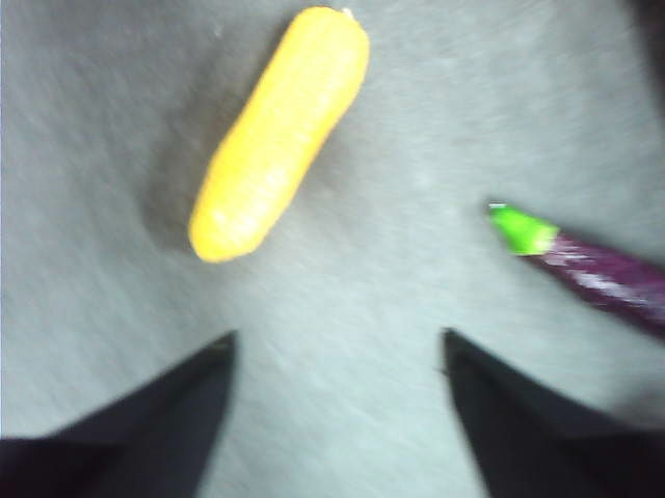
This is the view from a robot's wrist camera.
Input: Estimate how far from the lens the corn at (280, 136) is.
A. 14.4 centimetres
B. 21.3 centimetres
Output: B. 21.3 centimetres
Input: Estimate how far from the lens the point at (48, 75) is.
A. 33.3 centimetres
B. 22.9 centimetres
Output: B. 22.9 centimetres
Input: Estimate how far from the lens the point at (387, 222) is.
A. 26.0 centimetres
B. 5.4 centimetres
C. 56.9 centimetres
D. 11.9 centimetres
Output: A. 26.0 centimetres
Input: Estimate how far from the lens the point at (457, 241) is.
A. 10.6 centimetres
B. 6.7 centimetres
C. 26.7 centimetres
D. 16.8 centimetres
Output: C. 26.7 centimetres
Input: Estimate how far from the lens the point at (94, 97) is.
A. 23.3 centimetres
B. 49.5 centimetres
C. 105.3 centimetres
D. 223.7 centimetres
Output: A. 23.3 centimetres
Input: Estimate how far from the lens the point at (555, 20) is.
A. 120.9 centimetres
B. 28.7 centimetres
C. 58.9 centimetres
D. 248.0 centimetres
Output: B. 28.7 centimetres
